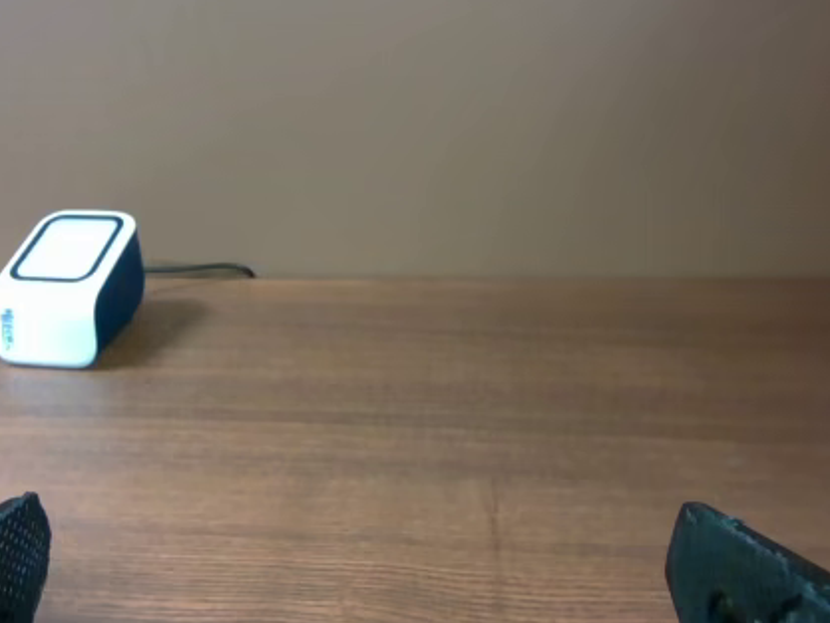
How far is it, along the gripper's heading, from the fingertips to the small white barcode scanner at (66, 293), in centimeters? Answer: approximately 36.2 centimeters
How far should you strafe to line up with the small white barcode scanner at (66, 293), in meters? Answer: left by 0.220 meters
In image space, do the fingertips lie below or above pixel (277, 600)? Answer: above
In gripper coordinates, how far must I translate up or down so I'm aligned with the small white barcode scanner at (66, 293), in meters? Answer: down by 0.127 meters
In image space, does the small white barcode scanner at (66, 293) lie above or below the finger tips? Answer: above
